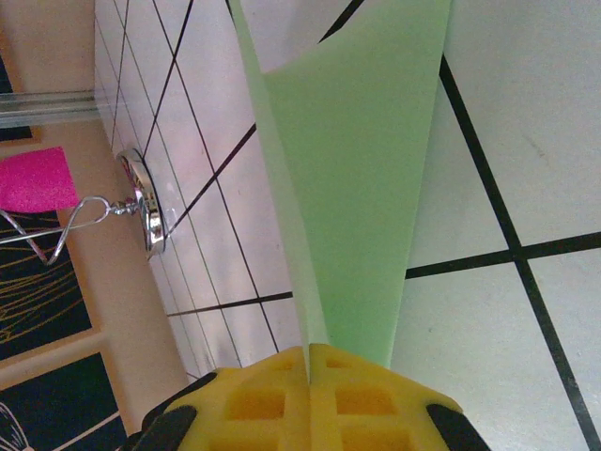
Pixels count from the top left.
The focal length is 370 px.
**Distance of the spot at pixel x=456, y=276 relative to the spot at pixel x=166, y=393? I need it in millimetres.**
about 649 mm

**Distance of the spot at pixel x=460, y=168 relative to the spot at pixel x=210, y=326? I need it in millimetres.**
about 354 mm

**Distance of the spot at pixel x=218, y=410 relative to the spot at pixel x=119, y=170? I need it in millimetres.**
about 512 mm

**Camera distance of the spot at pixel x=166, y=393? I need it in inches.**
about 25.3 in

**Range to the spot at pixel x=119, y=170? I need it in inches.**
about 19.9 in

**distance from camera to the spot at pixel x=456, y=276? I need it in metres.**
about 0.129 m

